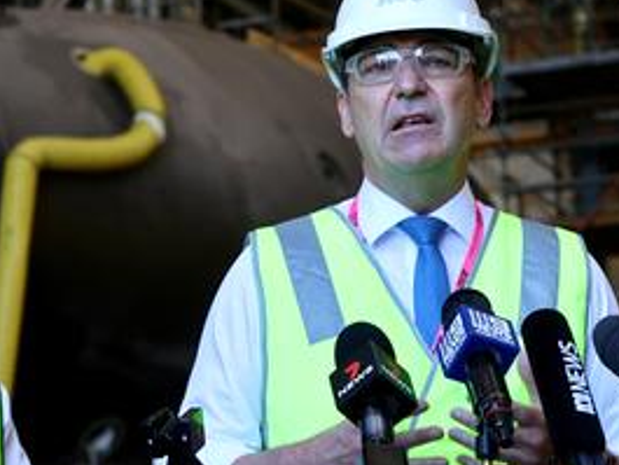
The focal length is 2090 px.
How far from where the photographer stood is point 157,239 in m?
15.7

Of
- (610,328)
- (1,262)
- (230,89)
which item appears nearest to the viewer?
(610,328)

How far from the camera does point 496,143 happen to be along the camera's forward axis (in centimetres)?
2424

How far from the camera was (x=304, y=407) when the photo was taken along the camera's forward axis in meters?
4.27

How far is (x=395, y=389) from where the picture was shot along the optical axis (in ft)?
11.3

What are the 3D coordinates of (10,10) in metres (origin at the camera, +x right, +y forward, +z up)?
(-2.49, 17.35, 1.85)

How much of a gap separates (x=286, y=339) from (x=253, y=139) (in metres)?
13.1

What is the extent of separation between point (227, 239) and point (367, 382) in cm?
1307

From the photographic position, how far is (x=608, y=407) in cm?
443

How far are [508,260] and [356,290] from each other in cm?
33

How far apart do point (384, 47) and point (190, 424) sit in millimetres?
914

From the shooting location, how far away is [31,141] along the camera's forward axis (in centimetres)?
1475

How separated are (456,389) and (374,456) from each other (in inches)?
32.7

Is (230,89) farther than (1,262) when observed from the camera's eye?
Yes

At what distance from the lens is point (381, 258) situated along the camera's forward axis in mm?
4421

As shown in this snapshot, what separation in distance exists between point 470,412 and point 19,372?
11624 mm

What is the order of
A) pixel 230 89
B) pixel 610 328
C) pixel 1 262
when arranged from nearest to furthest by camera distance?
pixel 610 328
pixel 1 262
pixel 230 89

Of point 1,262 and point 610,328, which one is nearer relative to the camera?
point 610,328

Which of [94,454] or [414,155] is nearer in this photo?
[414,155]

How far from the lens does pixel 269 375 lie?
435 cm

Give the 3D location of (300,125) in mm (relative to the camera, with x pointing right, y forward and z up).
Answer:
(-83, 18529, 952)

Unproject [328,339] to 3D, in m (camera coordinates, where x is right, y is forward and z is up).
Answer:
(0.04, 4.27, -0.22)

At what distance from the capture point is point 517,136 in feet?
93.5
